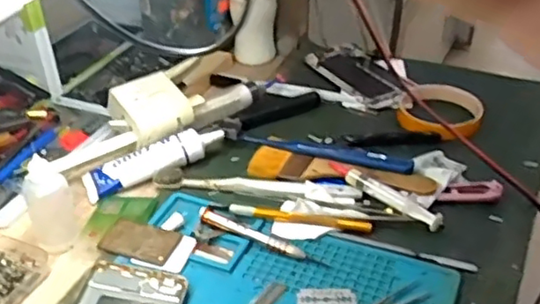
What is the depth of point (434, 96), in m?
0.62
